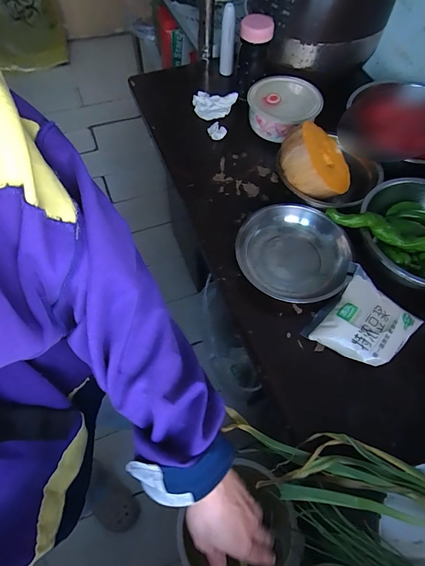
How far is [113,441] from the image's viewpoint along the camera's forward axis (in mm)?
1141

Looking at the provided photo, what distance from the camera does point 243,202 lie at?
2.175 ft

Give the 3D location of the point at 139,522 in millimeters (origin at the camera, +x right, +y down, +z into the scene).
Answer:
(-217, 711, 1008)

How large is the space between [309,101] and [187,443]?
0.686m

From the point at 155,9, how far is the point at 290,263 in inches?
47.76

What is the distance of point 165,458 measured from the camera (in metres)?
0.280

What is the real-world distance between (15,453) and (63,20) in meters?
2.482

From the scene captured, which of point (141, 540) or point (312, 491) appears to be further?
point (141, 540)

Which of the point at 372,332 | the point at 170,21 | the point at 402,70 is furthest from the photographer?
the point at 170,21

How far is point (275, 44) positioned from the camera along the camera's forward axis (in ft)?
2.413

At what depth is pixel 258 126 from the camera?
708mm

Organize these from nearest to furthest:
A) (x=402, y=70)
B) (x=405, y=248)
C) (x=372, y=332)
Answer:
(x=372, y=332) → (x=405, y=248) → (x=402, y=70)

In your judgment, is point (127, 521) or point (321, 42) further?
point (127, 521)

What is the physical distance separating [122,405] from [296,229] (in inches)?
17.59

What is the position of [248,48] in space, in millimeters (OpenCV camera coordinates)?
(72, -475, 689)

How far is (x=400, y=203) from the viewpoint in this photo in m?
0.616

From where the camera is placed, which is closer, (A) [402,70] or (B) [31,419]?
(B) [31,419]

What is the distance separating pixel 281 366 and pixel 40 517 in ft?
1.166

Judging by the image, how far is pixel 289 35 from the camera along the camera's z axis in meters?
0.718

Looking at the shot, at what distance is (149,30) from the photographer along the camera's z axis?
4.446 feet

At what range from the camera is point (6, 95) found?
181 millimetres

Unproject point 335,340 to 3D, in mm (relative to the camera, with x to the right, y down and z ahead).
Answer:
(183, 86, 506)

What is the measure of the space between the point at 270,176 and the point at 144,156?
1.469 metres
